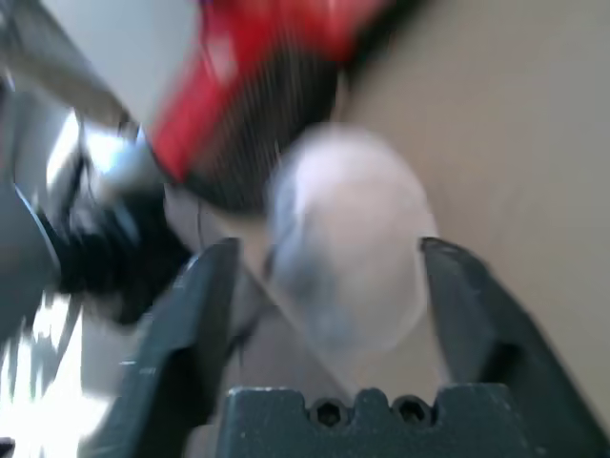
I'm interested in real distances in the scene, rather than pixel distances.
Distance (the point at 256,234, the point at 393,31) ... 13.1 cm
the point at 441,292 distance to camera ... 11.2 cm
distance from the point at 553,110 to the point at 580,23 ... 3.5 cm
